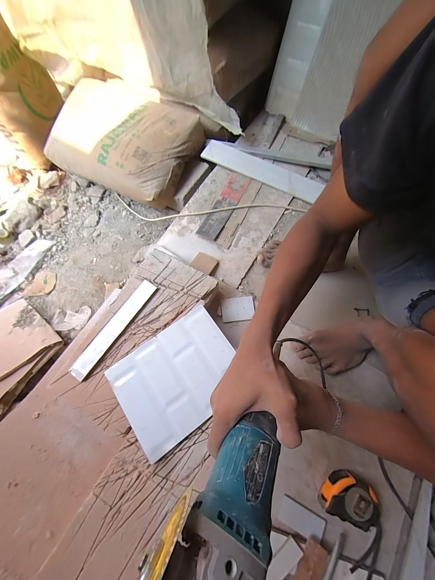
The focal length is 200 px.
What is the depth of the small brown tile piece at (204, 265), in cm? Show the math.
Opposite edges: (194, 257), (216, 269)
Real size: about 7.2 cm
Apparent size = sqrt((216 - 194)^2 + (269 - 257)^2) = 25 px
Depth = focal length * real size / apparent size = 200 * 7.2 / 25 = 57.6 cm
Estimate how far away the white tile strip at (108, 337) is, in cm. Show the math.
Opposite edges: (150, 282), (74, 377)
Real size: about 27.7 cm
Apparent size = sqrt((150 - 74)^2 + (377 - 282)^2) = 122 px
Depth = focal length * real size / apparent size = 200 * 27.7 / 122 = 45.4 cm
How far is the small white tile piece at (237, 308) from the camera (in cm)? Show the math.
Opposite edges: (220, 309), (254, 309)
Real size: about 9.3 cm
Apparent size = 254 - 220 = 34 px
Depth = focal length * real size / apparent size = 200 * 9.3 / 34 = 54.7 cm
